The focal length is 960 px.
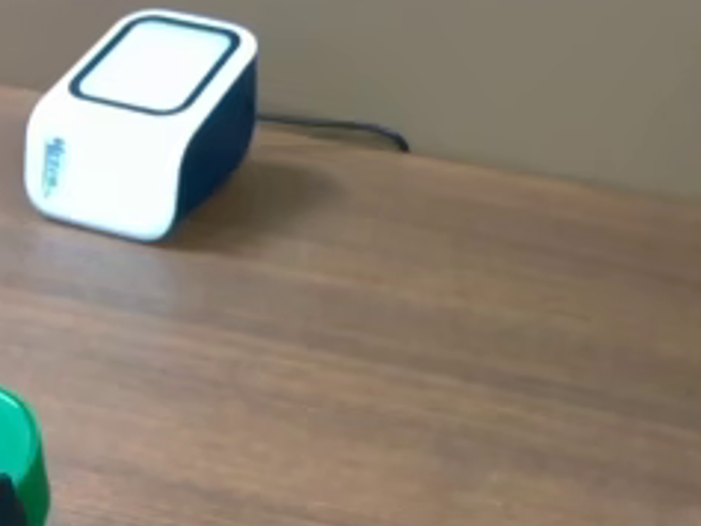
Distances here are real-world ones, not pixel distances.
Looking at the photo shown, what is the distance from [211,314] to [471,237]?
158 millimetres

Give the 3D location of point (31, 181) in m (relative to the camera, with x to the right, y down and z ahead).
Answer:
(-0.165, -0.044, 0.529)

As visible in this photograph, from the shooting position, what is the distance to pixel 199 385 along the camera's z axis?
16.46 inches

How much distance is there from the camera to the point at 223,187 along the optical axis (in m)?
0.578

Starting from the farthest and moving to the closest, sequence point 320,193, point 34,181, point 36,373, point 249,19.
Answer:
point 249,19 → point 320,193 → point 34,181 → point 36,373

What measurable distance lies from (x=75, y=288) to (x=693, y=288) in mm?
315

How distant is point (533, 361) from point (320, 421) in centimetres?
10.4

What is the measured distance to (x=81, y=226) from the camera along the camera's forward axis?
53.1 cm

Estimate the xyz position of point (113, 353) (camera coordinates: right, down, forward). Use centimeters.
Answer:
(-10.0, 3.8, 43.7)

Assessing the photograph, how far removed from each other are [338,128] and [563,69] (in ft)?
0.514

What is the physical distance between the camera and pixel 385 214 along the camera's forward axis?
1.833 feet

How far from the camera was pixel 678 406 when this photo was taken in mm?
414

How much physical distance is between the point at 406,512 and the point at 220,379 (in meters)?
0.107

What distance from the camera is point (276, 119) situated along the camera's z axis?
65.7 centimetres

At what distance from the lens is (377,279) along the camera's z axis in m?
0.496

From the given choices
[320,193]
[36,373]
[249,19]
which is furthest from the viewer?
[249,19]

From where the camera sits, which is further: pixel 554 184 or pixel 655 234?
pixel 554 184

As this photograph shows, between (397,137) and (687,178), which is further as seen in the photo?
(397,137)

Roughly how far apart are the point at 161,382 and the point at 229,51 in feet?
0.685

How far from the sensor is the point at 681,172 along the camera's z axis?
1.955 ft

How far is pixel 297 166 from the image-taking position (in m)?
0.608

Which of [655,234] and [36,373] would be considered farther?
[655,234]

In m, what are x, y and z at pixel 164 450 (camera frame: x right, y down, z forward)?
(-0.068, 0.070, 0.384)
